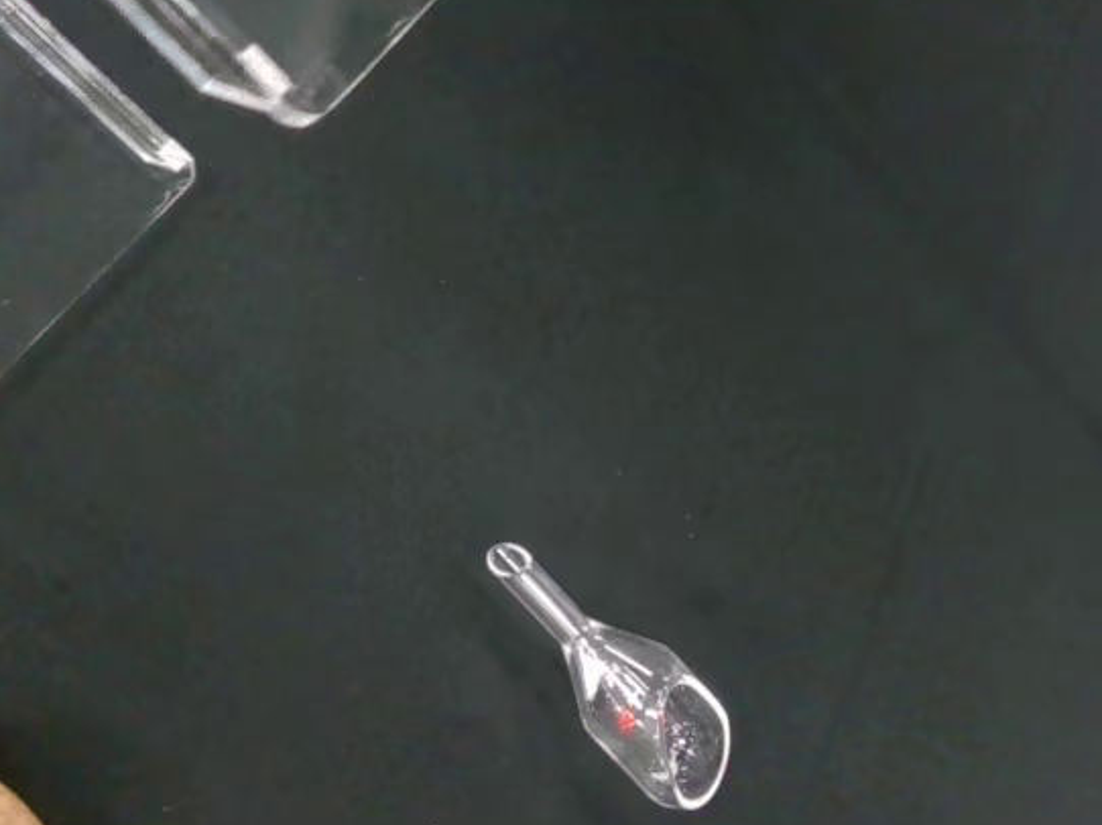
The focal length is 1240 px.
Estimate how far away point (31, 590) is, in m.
0.299
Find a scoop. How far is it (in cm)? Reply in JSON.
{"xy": [649, 710], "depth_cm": 39.2}
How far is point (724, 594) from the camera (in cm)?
43.7
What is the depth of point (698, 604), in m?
0.429
